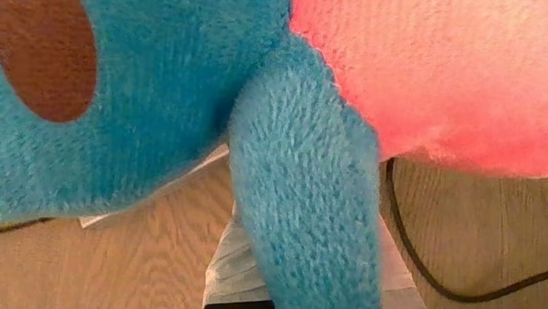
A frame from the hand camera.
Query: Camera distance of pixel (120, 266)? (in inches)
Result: approx. 24.5 in
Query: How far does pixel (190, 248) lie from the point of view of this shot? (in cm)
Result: approx. 62.4 cm
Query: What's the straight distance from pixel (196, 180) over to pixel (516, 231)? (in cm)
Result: approx. 41.5 cm
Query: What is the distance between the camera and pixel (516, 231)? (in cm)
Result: approx. 61.3 cm
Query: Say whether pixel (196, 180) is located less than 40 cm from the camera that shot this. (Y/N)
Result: N
